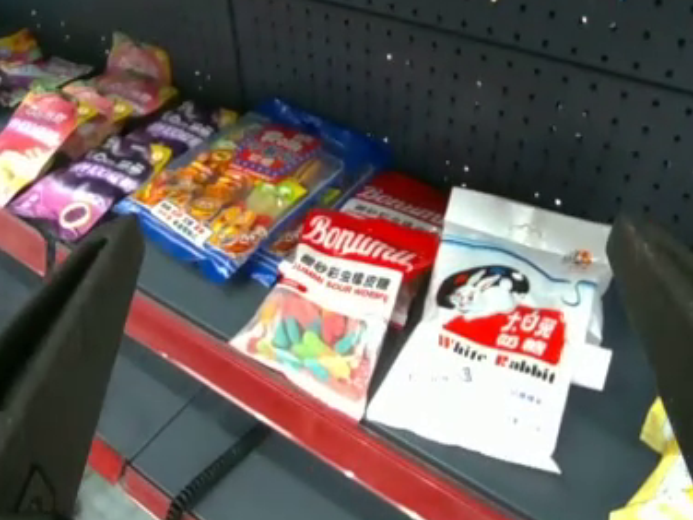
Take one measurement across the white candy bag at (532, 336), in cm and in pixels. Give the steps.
True span: about 14.4 cm
Edges: (426, 303), (609, 360)
Span in the image = sqrt((609 - 426)^2 + (360 - 303)^2) = 192 px
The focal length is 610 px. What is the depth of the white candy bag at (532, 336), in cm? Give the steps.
Distance = focal length * true span / span in the image = 610 * 14.4 / 192 = 45.8 cm
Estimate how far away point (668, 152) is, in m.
0.511
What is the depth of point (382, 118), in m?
0.660
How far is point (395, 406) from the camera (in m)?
0.460
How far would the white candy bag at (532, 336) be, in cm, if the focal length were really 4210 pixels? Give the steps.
Distance = focal length * true span / span in the image = 4210 * 14.4 / 192 = 315.8 cm
